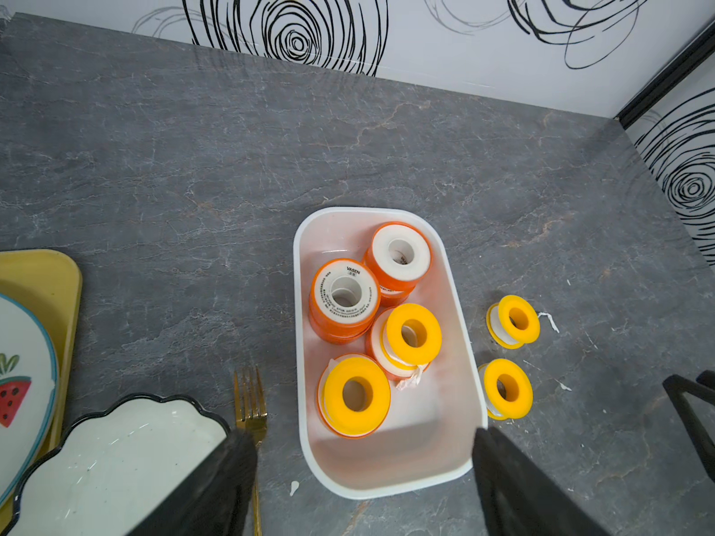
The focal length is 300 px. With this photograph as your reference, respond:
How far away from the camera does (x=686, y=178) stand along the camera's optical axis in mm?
609

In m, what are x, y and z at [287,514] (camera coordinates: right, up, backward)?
(-0.060, -0.197, -0.255)

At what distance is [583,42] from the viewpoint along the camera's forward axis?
0.563 m

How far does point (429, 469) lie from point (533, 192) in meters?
0.449

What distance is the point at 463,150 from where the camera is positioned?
513 millimetres

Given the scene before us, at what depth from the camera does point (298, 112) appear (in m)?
0.464

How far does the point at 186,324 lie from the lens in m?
0.303

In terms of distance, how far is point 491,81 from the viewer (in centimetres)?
60.1

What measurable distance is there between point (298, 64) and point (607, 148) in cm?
64.2

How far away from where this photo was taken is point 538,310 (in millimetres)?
405

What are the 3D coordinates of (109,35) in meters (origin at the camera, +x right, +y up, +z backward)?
(-0.360, 0.315, -0.445)

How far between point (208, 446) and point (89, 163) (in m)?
0.329

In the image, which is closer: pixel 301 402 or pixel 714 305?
pixel 301 402

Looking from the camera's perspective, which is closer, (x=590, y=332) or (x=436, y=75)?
(x=590, y=332)

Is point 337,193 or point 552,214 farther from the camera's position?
point 552,214

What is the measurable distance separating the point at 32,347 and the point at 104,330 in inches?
1.80

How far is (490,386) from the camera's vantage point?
0.317 meters
